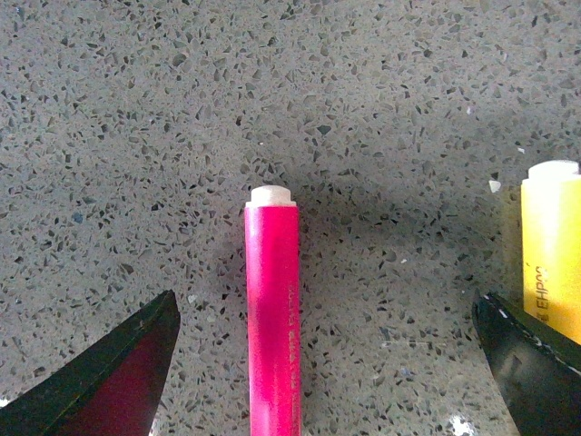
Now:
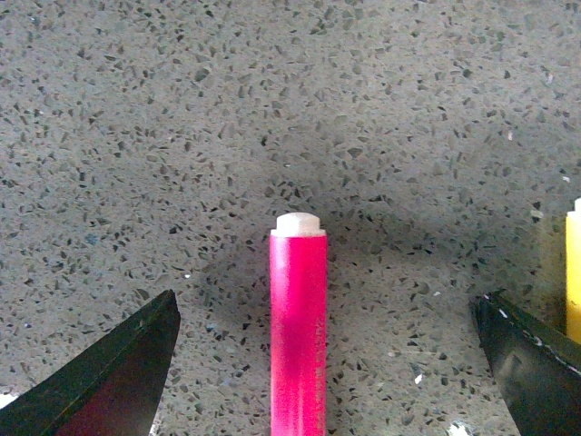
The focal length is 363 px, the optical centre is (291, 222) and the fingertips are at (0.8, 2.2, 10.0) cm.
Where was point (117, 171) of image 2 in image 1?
[101, 152]
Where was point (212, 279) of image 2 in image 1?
[192, 252]
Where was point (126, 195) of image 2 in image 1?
[110, 175]
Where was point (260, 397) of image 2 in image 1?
[240, 363]
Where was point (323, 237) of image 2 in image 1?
[293, 207]
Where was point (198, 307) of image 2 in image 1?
[180, 279]
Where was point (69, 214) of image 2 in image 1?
[56, 194]
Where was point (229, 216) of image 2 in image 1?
[207, 192]
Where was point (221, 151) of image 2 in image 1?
[199, 131]
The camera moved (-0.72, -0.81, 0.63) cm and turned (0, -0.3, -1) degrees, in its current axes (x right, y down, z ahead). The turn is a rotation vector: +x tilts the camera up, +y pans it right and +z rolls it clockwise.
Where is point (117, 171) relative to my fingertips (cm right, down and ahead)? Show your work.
In image 1: (101, 152)
Lens distortion: small
Without the rotation = (101, 152) rotated by (0, 0.3, 1) degrees = (105, 149)
Disparity in y = 149 − 171 = -22 px
Pixels from centre = 149 − 222 = -73 px
Depth = (focal length × move down − pixels from centre × move ahead) ÷ disparity = (363 × (-0.81) − (-73) × 0.63) ÷ (-22) = (-294.03 − (-45.99)) ÷ (-22) = -248.04 ÷ (-22) = 11.3 cm
Right of the camera = (x − centre x) × depth ÷ focal length = (117 − 291) × 11.3 ÷ 363 = -5.4 cm
Down from the camera = (y − centre y) × depth ÷ focal length = (171 − 222) × 11.3 ÷ 363 = -1.6 cm
Offset = (right, down, depth) − fingertips = (-5.4, -1.6, 11.3) − (0.8, 2.2, 10.0) = (-6.2, -3.8, 1.3) cm
Between the fingers? no
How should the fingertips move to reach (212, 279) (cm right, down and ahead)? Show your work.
In image 1: (192, 252)
Lens distortion: small
Without the rotation = (192, 252) rotated by (0, 0.3, 1) degrees = (194, 250)
Disparity in y = 250 − 279 = -29 px
Pixels from centre = 250 − 222 = 28 px
Depth = (focal length × move down − pixels from centre × move ahead) ÷ disparity = (363 × (-0.81) − 28 × 0.63) ÷ (-29) = (-294.03 − 17.64) ÷ (-29) = -311.67 ÷ (-29) = 10.7 cm
Right of the camera = (x − centre x) × depth ÷ focal length = (212 − 291) × 10.7 ÷ 363 = -2.3 cm
Down from the camera = (y − centre y) × depth ÷ focal length = (279 − 222) × 10.7 ÷ 363 = 1.7 cm
Offset = (right, down, depth) − fingertips = (-2.3, 1.7, 10.7) − (0.8, 2.2, 10.0) = (-3.1, -0.5, 0.7) cm
Between the fingers? maybe
